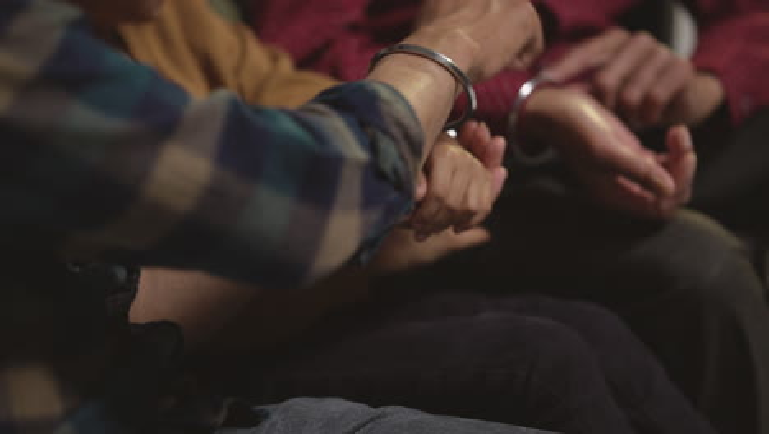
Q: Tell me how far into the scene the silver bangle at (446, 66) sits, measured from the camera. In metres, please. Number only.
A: 0.660
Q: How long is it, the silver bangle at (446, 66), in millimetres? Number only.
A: 68
